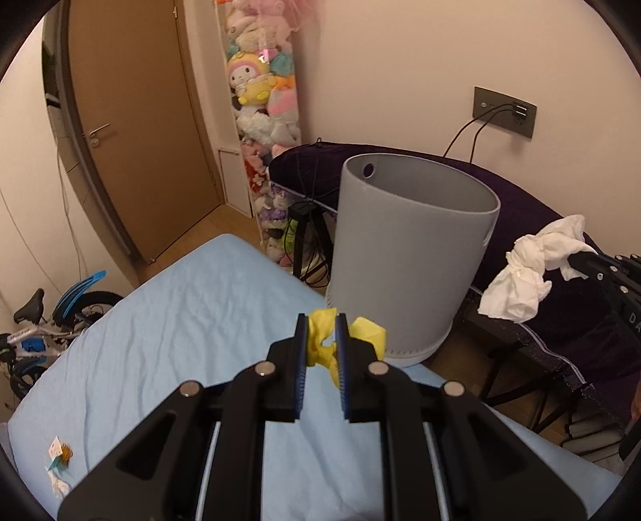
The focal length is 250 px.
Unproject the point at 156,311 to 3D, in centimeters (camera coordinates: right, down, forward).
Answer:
(-40.2, 12.3, 49.0)

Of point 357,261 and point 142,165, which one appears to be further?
point 142,165

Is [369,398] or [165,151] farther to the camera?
[165,151]

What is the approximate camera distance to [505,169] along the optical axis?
18.42 inches

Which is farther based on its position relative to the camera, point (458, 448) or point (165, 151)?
point (165, 151)

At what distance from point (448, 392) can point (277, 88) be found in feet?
2.844

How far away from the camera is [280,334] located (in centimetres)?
43.2

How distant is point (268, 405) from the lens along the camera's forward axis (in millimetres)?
65

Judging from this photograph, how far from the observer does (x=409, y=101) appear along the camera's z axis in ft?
1.832

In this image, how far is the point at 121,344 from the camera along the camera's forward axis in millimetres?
417

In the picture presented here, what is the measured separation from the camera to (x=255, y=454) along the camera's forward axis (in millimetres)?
45

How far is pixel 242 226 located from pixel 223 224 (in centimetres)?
17.3

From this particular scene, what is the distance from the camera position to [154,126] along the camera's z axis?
1094mm

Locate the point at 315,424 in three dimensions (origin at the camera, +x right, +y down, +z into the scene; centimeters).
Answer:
(-1.1, 24.4, 30.8)

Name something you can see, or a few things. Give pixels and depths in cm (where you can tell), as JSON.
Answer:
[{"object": "bike", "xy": [48, 332]}, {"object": "door", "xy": [136, 132], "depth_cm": 99.7}]

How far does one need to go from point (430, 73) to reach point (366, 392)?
0.715 metres

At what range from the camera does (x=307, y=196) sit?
667 mm

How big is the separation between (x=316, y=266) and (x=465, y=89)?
96.6cm
